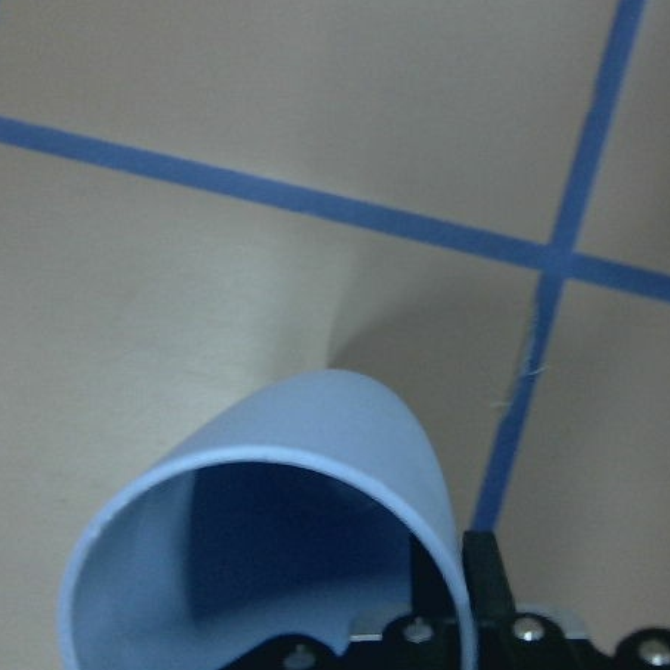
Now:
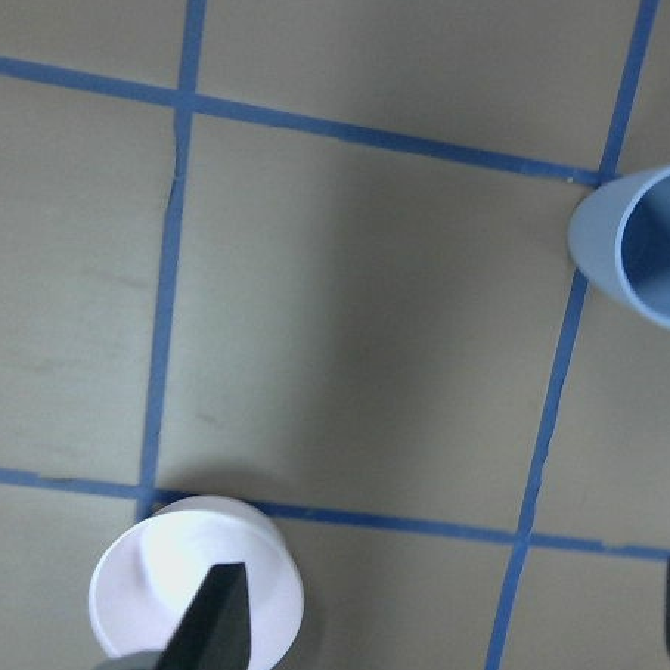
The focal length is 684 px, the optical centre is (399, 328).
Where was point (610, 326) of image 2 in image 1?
out of view
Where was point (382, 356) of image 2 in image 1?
out of view
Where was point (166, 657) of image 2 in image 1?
on the gripper
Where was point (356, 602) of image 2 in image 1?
out of view
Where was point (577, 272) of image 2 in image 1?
out of view
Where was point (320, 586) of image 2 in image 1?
out of view
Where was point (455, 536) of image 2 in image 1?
out of view
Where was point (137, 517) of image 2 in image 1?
out of view
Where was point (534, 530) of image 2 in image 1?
out of view
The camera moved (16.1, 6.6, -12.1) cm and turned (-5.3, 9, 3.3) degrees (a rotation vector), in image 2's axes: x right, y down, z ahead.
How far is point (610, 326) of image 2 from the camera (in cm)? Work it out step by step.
In image 1: out of view, so can't triangulate
Depth by eye ≈ 42.1 cm
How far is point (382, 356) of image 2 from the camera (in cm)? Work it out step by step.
In image 1: out of view, so can't triangulate
Depth by eye ≈ 41.4 cm
